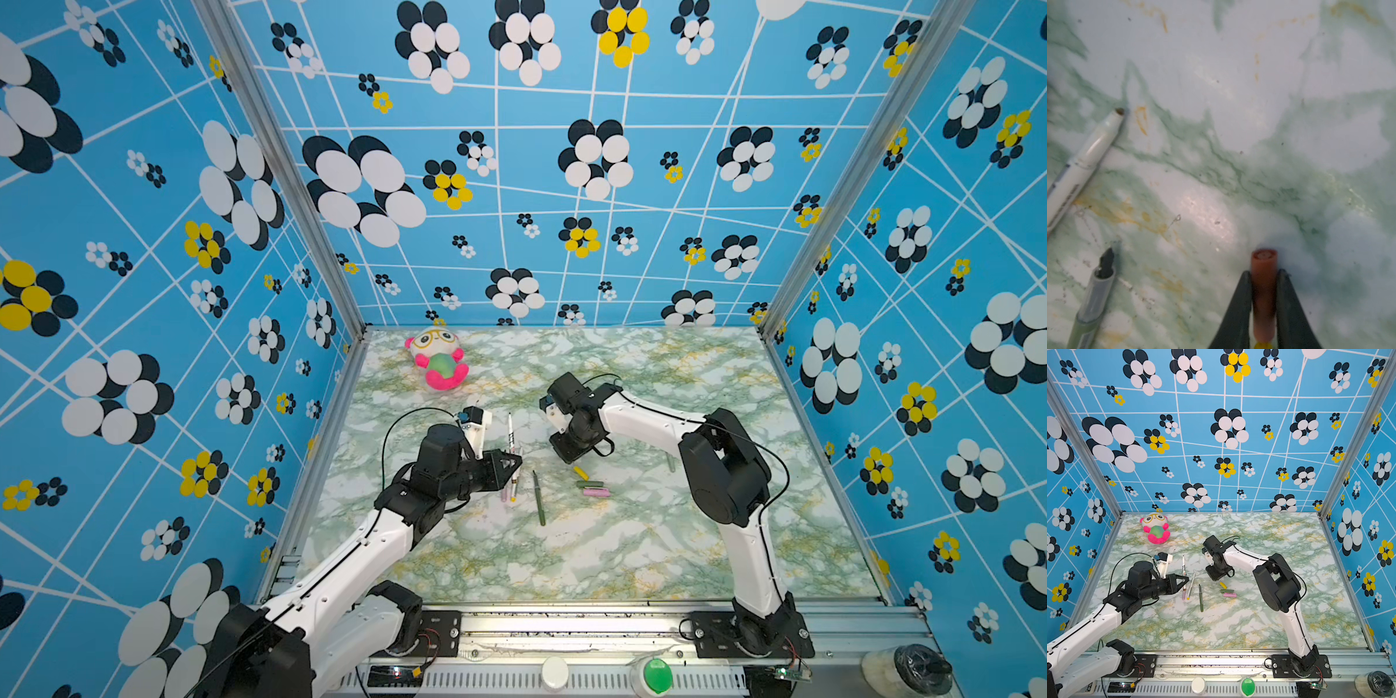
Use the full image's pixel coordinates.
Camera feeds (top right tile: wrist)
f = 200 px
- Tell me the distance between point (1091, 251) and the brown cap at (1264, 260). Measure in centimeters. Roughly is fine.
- 10 centimeters
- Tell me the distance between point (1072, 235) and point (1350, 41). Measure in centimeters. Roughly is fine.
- 16 centimeters
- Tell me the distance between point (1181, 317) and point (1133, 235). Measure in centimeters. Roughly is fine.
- 5 centimeters
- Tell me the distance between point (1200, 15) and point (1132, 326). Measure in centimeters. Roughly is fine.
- 16 centimeters
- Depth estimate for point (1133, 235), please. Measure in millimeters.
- 115 millimeters
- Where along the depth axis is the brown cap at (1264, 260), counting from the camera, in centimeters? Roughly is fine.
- 8 centimeters
